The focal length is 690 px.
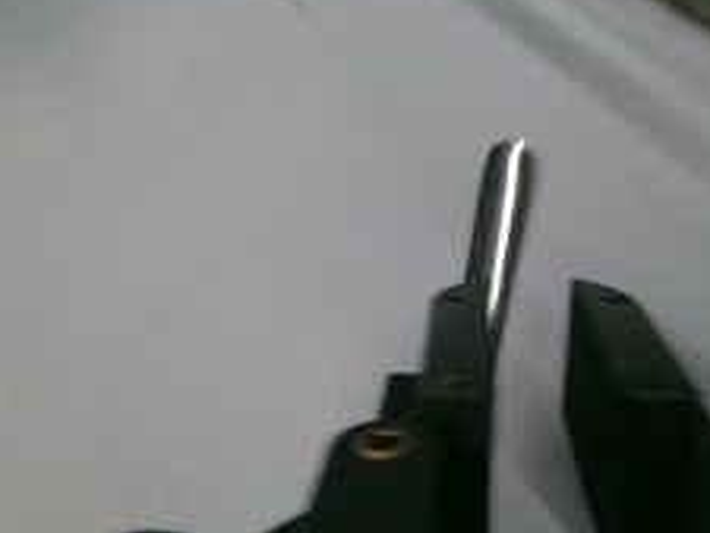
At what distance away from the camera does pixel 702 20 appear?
0.474ft

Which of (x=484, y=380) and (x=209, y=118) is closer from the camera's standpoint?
(x=484, y=380)

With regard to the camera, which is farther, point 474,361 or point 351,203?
point 351,203

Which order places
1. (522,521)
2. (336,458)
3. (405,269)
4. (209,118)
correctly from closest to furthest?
(336,458)
(522,521)
(405,269)
(209,118)

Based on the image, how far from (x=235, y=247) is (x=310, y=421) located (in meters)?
0.05

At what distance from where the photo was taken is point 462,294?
9.8cm

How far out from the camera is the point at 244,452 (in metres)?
0.13

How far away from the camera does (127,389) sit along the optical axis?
148 mm

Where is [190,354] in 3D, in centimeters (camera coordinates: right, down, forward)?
(-3.3, 1.8, 14.7)

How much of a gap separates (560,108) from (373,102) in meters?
0.04

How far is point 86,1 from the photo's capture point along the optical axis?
21.8 centimetres

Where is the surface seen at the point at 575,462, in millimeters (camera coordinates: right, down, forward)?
(36, 32, 108)

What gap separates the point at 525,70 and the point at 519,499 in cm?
9.6

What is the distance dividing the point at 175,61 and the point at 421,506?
162 millimetres

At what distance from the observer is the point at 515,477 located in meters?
0.11

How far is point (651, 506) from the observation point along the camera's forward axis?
68mm

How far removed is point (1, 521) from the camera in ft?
0.47
